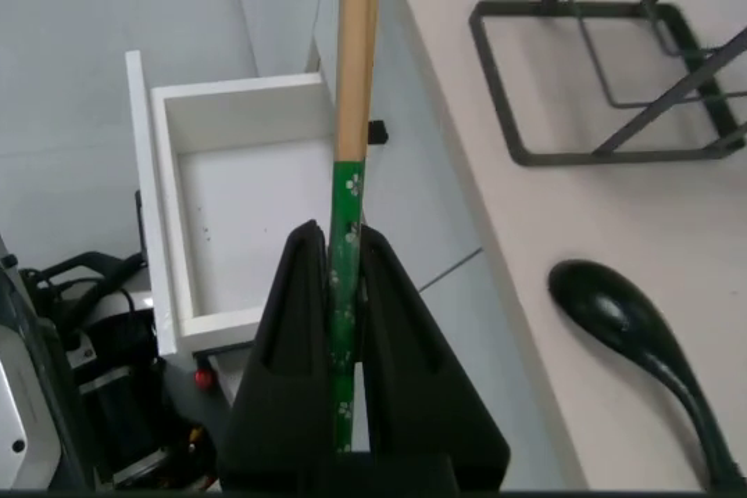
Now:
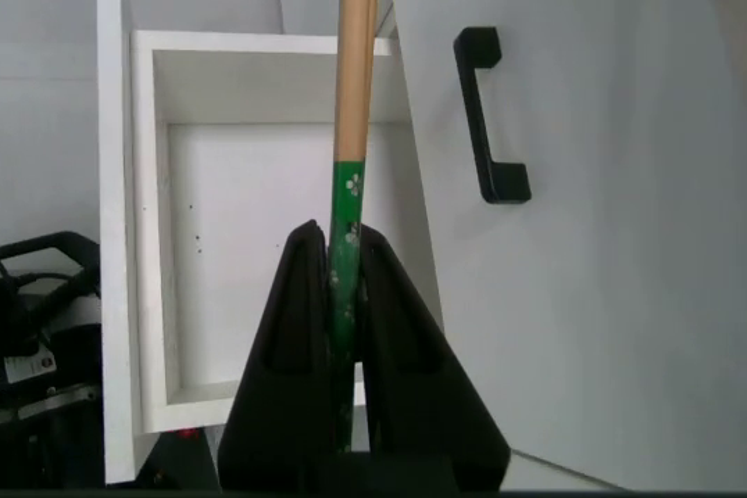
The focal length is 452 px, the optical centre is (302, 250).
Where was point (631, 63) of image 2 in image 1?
[406, 56]
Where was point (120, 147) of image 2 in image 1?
[150, 155]
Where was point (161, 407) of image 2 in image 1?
[190, 319]
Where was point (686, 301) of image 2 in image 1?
[440, 160]
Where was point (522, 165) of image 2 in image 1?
[384, 124]
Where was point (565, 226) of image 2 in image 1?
[403, 148]
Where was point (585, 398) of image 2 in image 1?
[425, 238]
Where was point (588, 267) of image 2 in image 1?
[413, 165]
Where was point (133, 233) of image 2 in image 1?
[162, 211]
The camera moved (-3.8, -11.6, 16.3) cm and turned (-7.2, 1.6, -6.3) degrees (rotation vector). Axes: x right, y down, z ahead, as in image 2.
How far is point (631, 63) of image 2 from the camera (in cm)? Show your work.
Same point in image 1: (406, 56)
Lens distortion: small
Corrected for the turn = (406, 56) rotated by (7.2, -1.6, 6.3) degrees = (424, -1)
Parallax in x = 424 - 631 = -207 px
Pixels from centre = 424 - 302 = 122 px
Depth = (focal length · move right - pixels from centre · move ahead) / parallax = (452 · (-3.8) - 122 · 16.3) / (-207) = (-1717.6 - 1988.6) / (-207) = -3706.2 / (-207) = 17.9 cm
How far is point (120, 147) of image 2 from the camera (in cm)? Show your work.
Same point in image 1: (150, 155)
Lens distortion: small
Corrected for the turn = (150, 155) rotated by (7.2, -1.6, 6.3) degrees = (145, 75)
Parallax in y = 75 - 147 = -72 px
Pixels from centre = 75 - 250 = -175 px
Depth = (focal length · move down - pixels from centre · move ahead) / parallax = (452 · (-11.6) - (-175) · 16.3) / (-72) = (-5243.2 - (-2852.5)) / (-72) = -2390.7 / (-72) = 33.2 cm
